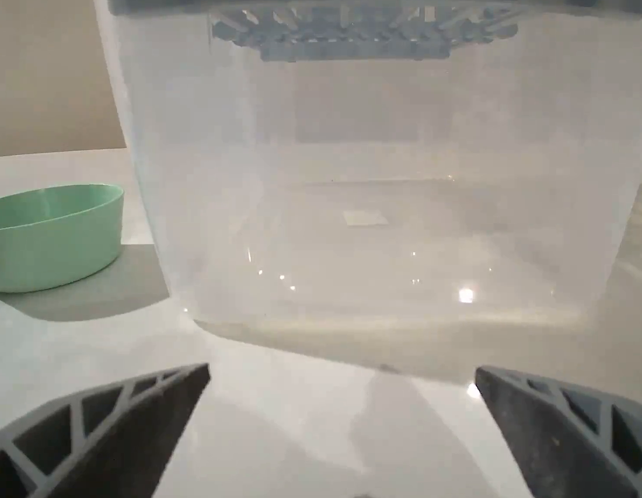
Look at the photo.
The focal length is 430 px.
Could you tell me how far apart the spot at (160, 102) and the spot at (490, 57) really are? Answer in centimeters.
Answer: 13.0
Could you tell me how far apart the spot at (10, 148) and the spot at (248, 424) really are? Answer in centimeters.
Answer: 148.5
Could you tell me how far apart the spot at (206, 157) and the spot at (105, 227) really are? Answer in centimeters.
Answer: 14.0
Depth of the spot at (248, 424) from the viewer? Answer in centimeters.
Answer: 15.2
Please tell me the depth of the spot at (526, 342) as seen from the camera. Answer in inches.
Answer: 7.5
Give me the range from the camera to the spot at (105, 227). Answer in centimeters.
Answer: 27.7
